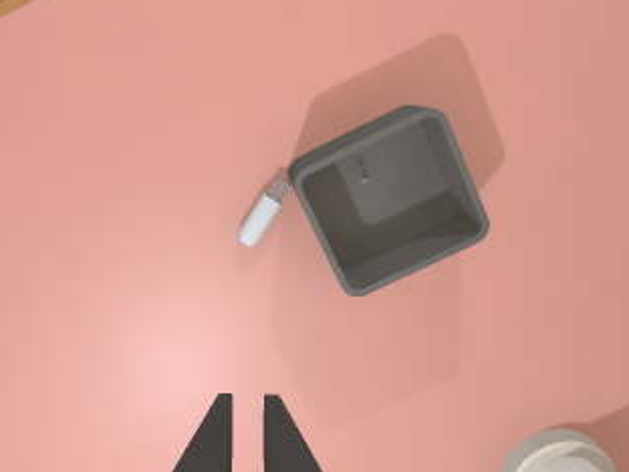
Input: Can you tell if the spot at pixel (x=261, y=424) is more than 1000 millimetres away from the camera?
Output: Nope
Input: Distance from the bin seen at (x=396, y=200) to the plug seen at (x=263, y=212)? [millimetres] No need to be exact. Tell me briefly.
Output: I get 101 millimetres.
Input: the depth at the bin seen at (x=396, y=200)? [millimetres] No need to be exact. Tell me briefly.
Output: It's about 458 millimetres away.
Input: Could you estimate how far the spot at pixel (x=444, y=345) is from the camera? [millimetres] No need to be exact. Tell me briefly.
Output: Around 498 millimetres.
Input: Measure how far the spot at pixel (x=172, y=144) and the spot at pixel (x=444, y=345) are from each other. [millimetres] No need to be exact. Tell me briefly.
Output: About 268 millimetres, straight-line.
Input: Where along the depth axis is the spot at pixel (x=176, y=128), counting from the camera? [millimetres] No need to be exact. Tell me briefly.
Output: The camera is 426 millimetres from the spot at pixel (x=176, y=128).
